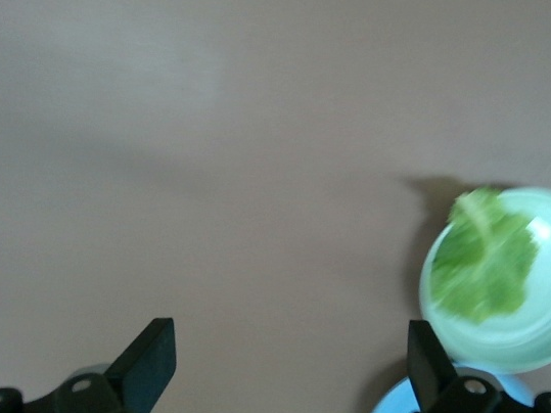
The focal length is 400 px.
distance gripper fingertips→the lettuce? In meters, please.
0.302
